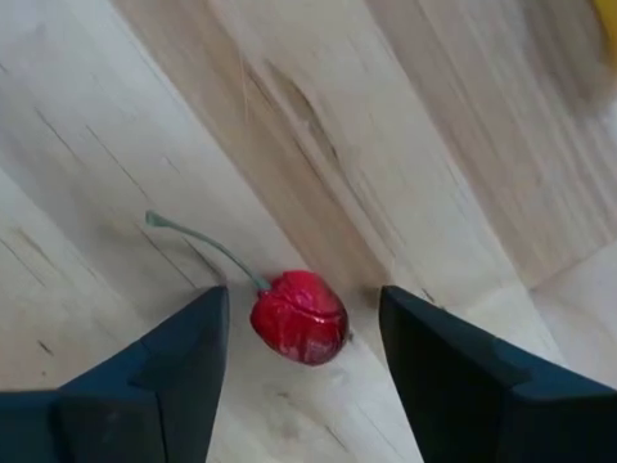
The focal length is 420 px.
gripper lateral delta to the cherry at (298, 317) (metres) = left by 0.004
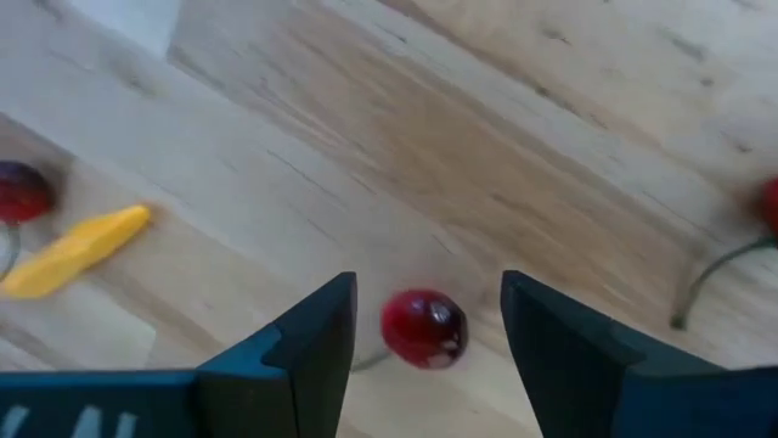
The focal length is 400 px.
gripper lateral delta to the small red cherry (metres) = left by 0.003
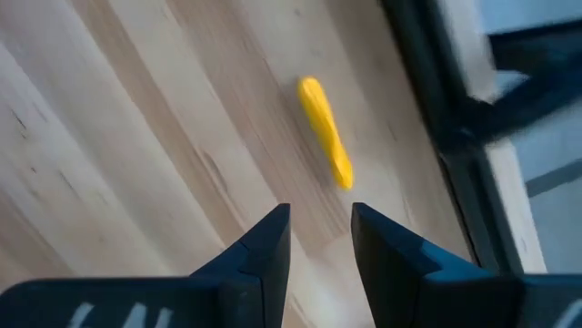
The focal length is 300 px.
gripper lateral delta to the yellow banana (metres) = right by 0.006
